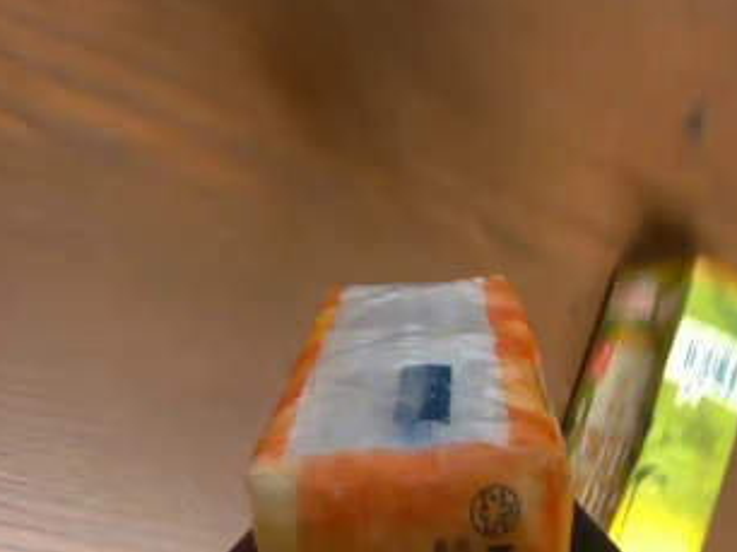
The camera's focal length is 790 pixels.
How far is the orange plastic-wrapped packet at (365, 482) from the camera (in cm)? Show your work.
Actual size ≈ 2.7 cm
Endpoints: (249, 482), (567, 482)
Size in the image = 567 − 249 = 318 px
Depth = focal length × actual size ÷ size in the image = 790 × 2.7 ÷ 318 = 6.7 cm
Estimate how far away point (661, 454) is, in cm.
27.5
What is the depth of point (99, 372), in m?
0.276
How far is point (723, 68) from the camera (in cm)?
36.9
